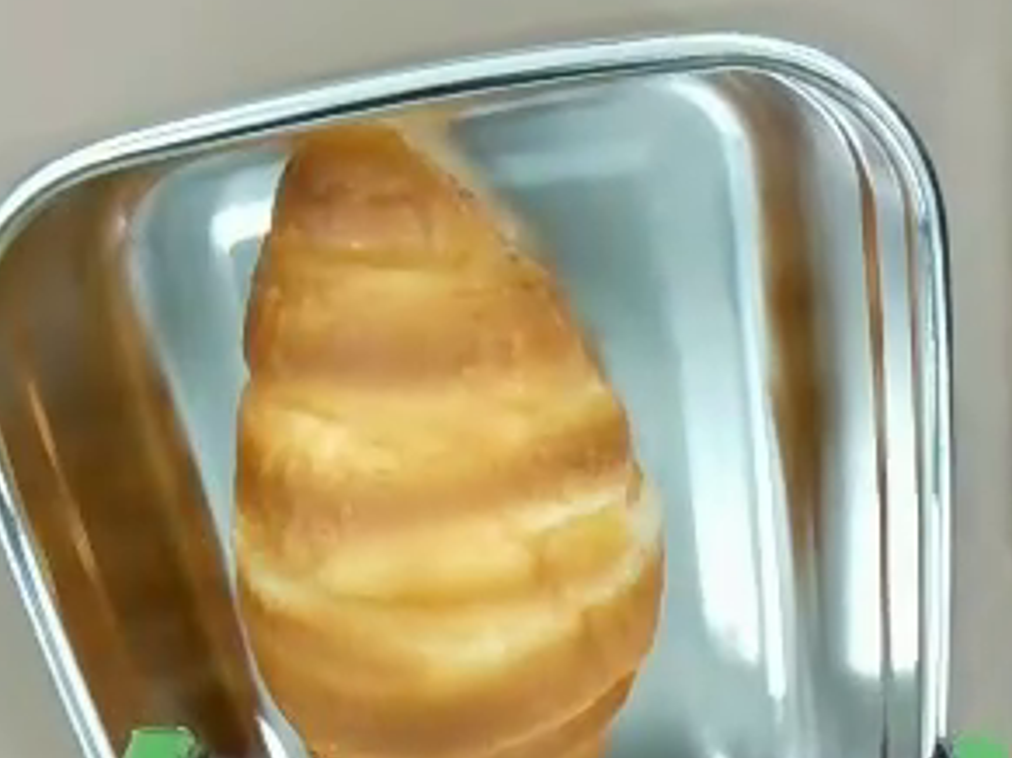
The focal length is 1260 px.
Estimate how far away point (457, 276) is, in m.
0.177
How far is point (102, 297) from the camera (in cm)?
18.7
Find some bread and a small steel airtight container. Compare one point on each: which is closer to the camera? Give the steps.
Bread: pixel (450, 512), depth ≈ 17.7 cm
Small steel airtight container: pixel (464, 78), depth ≈ 14.4 cm
Compare the depths: 14.4 < 17.7
Answer: small steel airtight container
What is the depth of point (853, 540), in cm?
20.0
